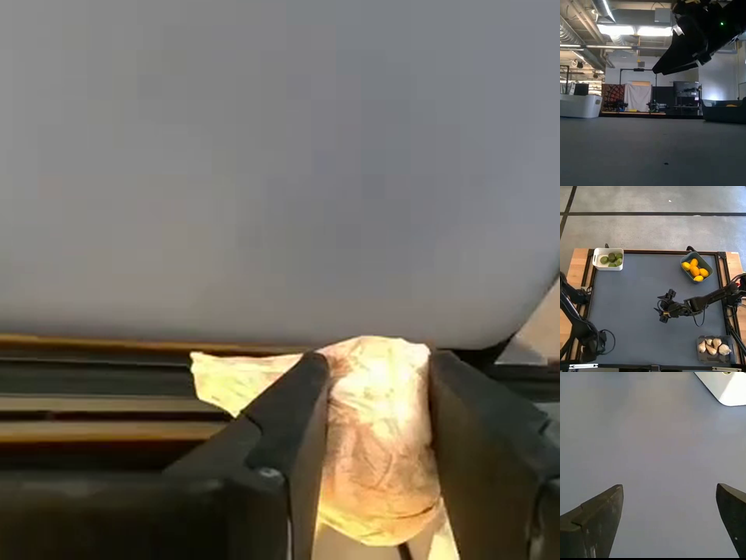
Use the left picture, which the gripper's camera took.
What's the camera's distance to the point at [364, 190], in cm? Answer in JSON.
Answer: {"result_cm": 13.9}
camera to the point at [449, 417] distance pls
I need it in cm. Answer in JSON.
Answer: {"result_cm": 8.5}
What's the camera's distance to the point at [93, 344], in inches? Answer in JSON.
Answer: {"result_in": 6.4}
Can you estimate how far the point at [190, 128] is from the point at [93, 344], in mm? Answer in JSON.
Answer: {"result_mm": 79}
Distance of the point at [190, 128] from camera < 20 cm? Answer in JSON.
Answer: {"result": true}
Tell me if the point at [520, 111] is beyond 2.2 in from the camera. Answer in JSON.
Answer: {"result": true}
